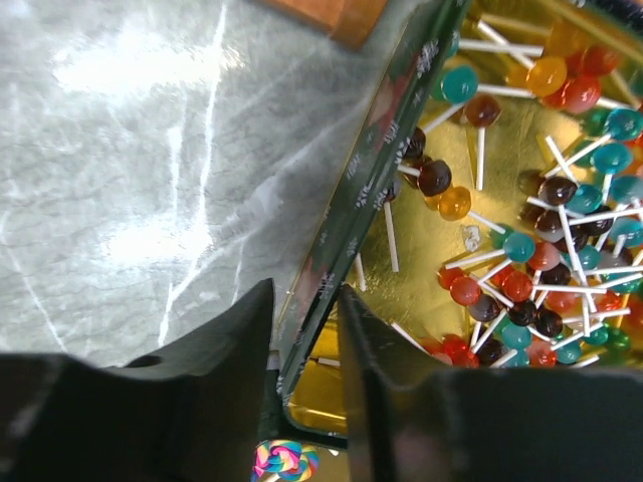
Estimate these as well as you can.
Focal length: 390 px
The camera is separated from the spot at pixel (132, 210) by 7 in.
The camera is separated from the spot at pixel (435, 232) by 7 in.
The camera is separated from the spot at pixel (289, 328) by 6 in.
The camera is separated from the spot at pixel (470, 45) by 6 in.
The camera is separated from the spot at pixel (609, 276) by 8 in.
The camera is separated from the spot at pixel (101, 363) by 8 in.
